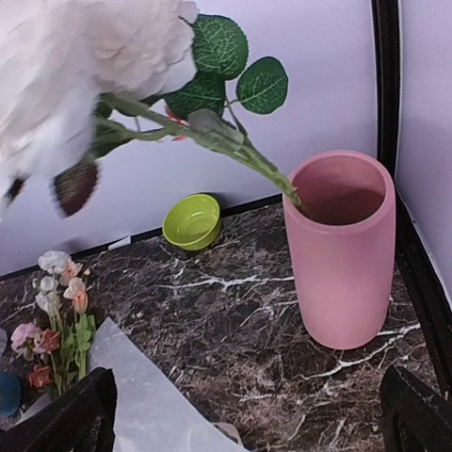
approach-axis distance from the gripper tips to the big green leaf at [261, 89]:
12.0 cm
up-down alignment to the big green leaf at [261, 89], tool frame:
8.3 cm up
